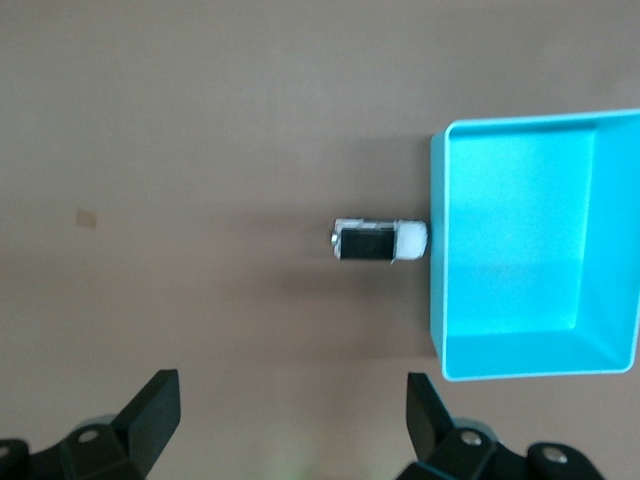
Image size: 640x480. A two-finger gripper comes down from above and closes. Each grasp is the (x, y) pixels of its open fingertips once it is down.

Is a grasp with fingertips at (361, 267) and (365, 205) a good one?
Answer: Yes

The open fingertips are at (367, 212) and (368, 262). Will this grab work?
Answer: Yes

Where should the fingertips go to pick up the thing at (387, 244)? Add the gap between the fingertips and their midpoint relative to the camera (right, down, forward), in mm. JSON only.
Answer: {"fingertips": [[377, 262], [379, 213]], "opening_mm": 69, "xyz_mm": [76, -4, 529]}

